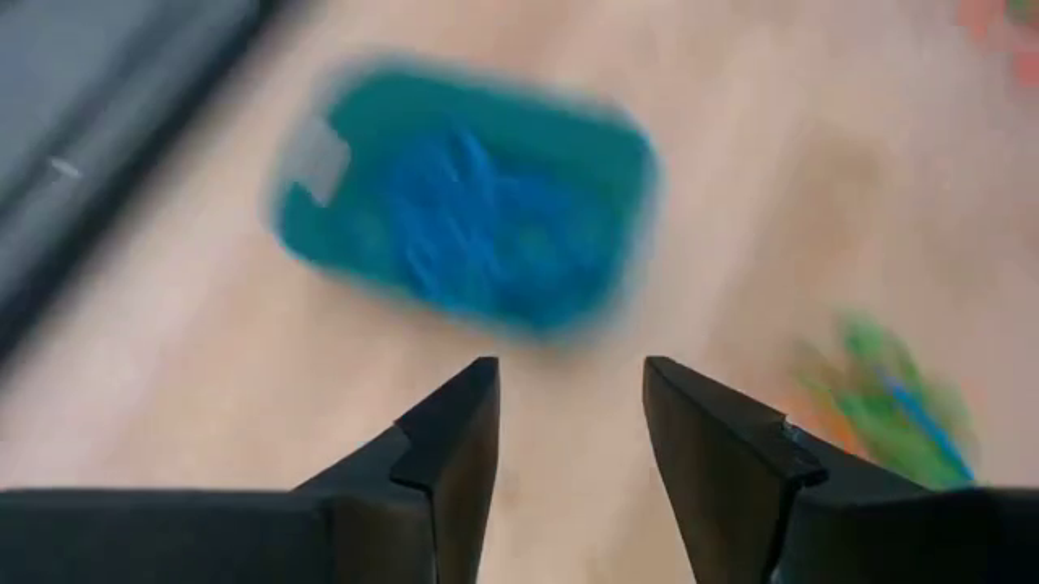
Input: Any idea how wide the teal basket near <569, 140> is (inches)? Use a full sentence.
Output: From the image, the width of the teal basket near <569, 140> is estimated at 4.1 in.
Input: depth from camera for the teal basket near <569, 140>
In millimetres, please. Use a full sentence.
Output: Relative to the camera, the teal basket near <569, 140> sits at a depth of 243 mm.
